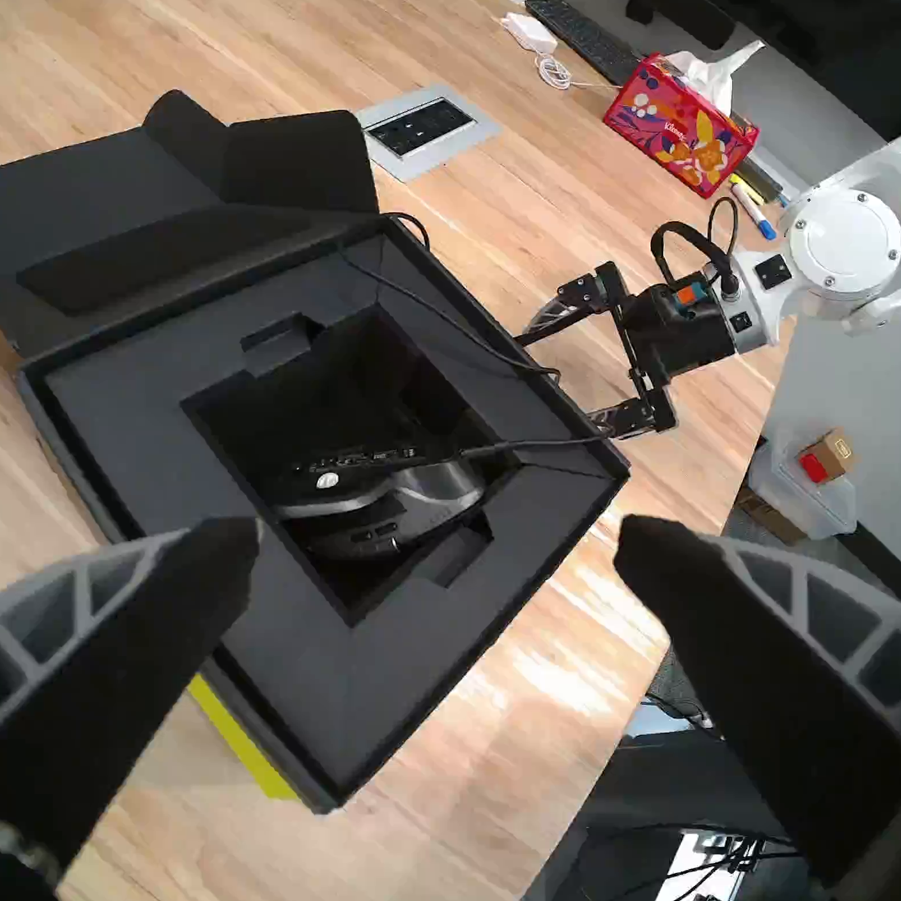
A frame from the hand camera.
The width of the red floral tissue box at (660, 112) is 0.120 m.
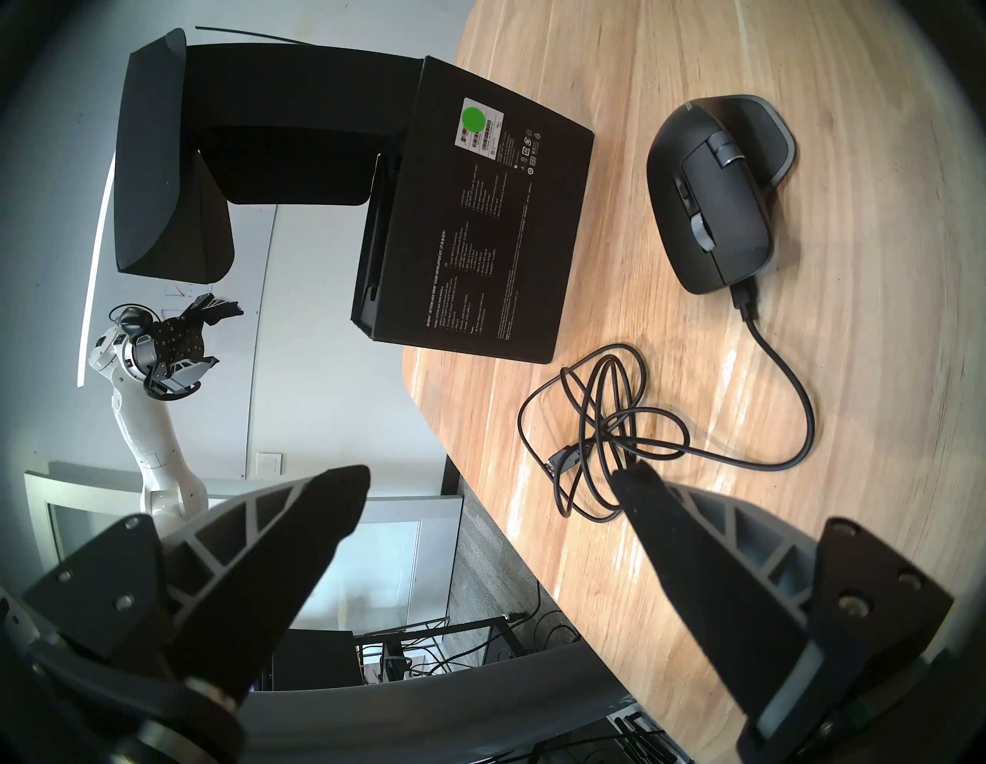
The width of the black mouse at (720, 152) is 0.062 m.
